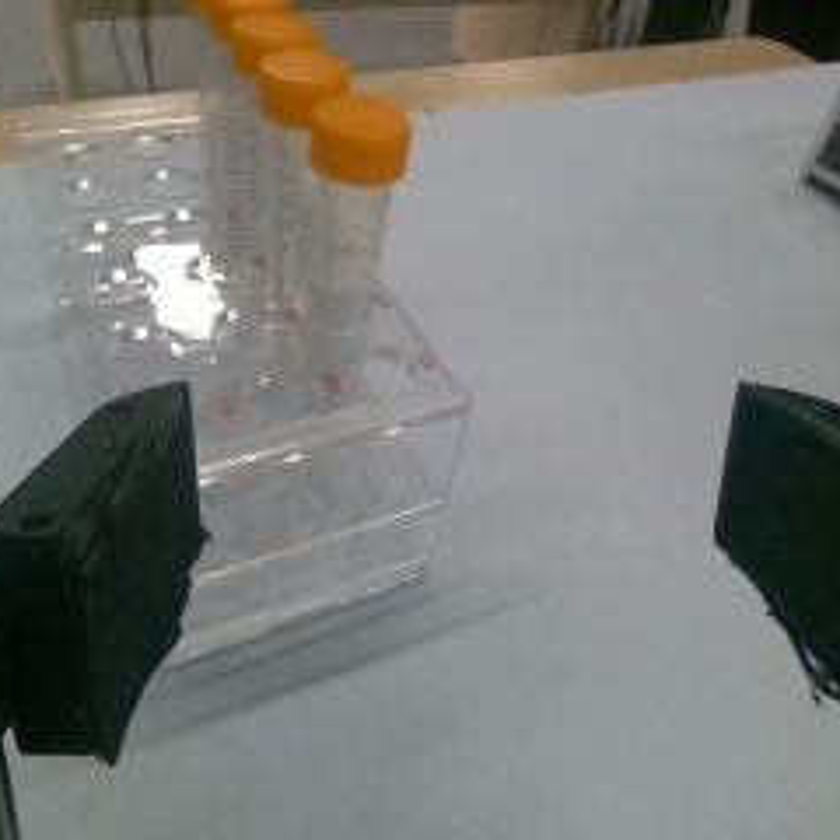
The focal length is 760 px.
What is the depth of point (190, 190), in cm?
22.7
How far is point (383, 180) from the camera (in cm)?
15.7
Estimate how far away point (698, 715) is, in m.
0.20
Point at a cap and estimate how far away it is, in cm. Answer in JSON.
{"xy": [362, 127], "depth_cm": 15.4}
